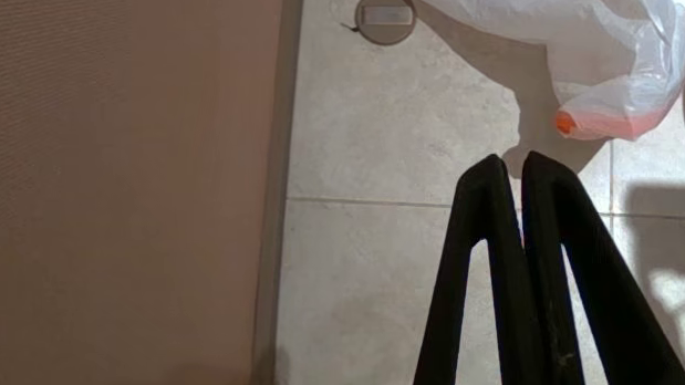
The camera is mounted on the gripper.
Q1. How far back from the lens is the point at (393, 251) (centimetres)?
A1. 65.5

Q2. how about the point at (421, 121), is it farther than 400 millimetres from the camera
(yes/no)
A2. Yes

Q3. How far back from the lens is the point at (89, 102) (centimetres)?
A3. 33.5

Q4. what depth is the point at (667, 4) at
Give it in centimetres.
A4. 52.7

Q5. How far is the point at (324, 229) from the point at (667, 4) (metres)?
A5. 0.350

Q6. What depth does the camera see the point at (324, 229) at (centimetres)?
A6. 66.7

